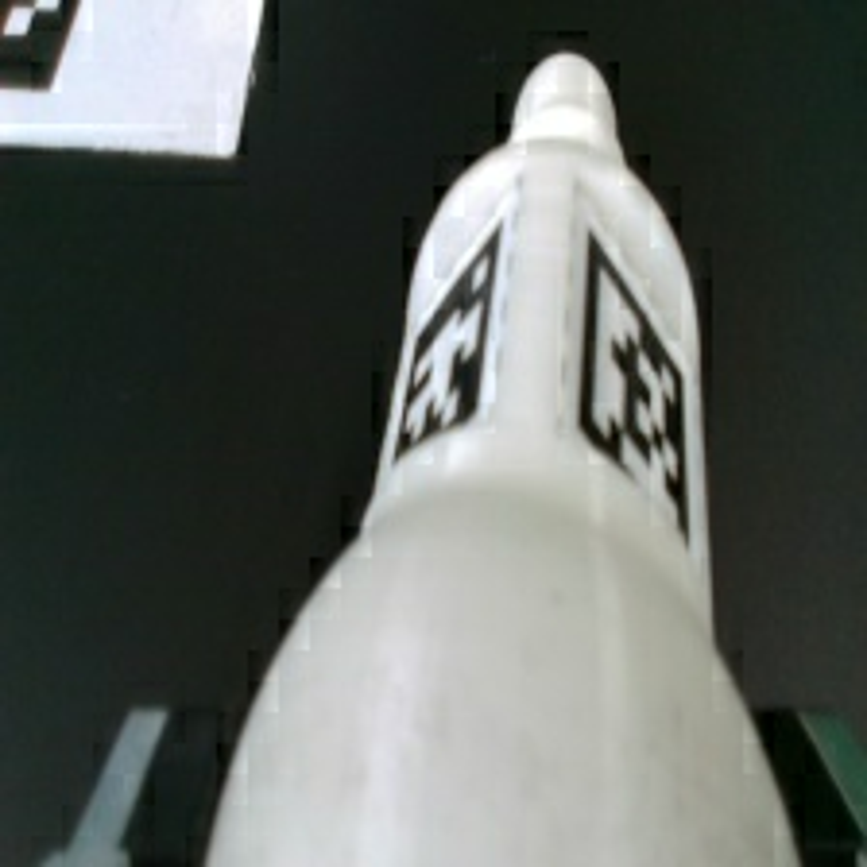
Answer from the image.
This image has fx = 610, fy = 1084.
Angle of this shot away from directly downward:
33°
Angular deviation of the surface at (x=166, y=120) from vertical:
89°
